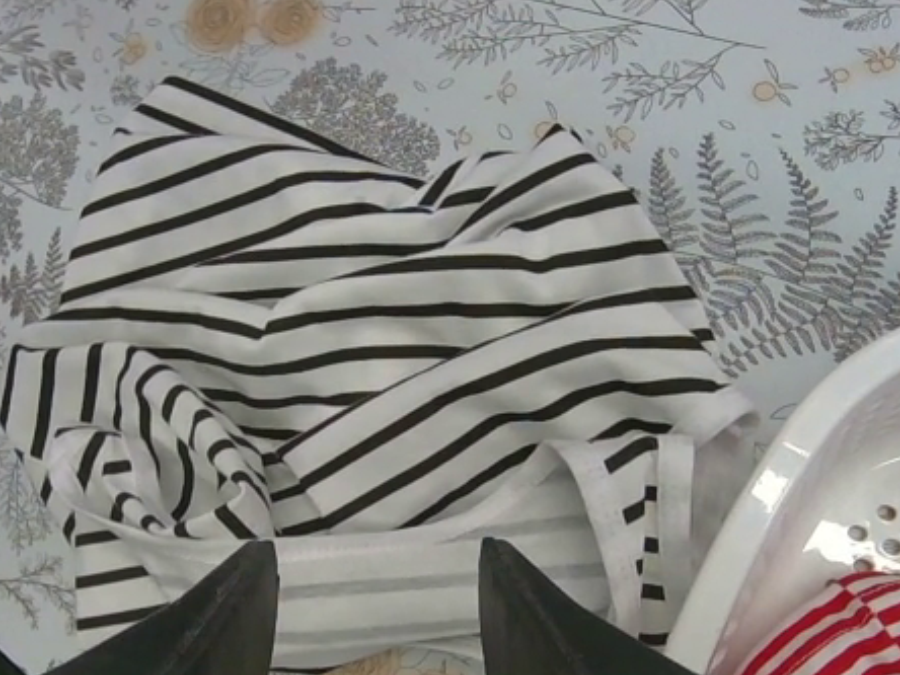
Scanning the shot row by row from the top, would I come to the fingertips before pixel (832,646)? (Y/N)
Y
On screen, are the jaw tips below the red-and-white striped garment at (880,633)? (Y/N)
N
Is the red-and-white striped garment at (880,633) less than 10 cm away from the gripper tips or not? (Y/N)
N
